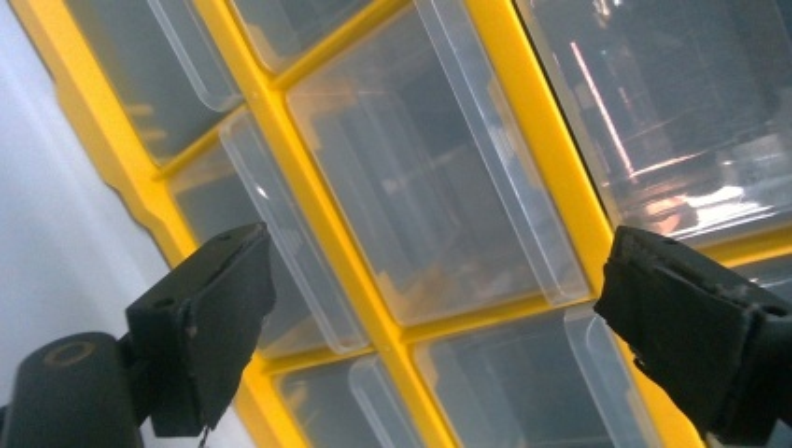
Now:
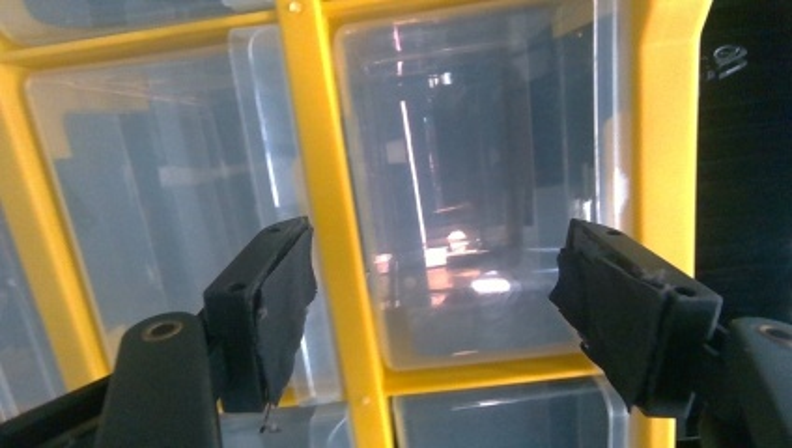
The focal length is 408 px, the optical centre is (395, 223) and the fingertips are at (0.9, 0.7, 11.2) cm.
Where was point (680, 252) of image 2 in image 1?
out of view
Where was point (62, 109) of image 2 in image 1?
[308, 114]
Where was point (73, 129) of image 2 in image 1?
[318, 127]
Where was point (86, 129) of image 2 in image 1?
[325, 125]
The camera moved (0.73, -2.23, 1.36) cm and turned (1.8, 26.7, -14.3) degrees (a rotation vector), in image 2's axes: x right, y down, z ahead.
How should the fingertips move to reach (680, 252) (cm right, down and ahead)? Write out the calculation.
Same point in image 1: out of view, so can't triangulate
Depth by eye ≈ 12.1 cm
Right of the camera ≈ 8.6 cm
Down from the camera ≈ 0.9 cm
From the fingertips = (right, down, depth) - fingertips = (8.6, 0.9, 12.1) - (0.9, 0.7, 11.2) = (7.7, 0.2, 0.9) cm
Is that point where the fingertips would close? no
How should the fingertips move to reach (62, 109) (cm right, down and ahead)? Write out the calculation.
Same point in image 1: (308, 114)
Lens distortion: small
With the camera's turn undone = (308, 114) rotated by (-1.8, -26.7, 14.3) degrees = (112, 55)
Parallax in y = 55 - 109 = -54 px
Pixels from centre = 55 - 223 = -168 px
Depth = (focal length * move down - pixels from centre * move ahead) / parallax = (408 * (-2.23) - (-168) * 1.36) / (-54) = (-909.84 - (-228.48)) / (-54) = -681.36 / (-54) = 12.6 cm
Right of the camera = (x - centre x) * depth / focal length = (62 - 395) * 12.6 / 408 = -10.3 cm
Down from the camera = (y - centre y) * depth / focal length = (109 - 223) * 12.6 / 408 = -3.5 cm
From the fingertips = (right, down, depth) - fingertips = (-10.3, -3.5, 12.6) - (0.9, 0.7, 11.2) = (-11.2, -4.2, 1.4) cm
Is that point where the fingertips would close? no
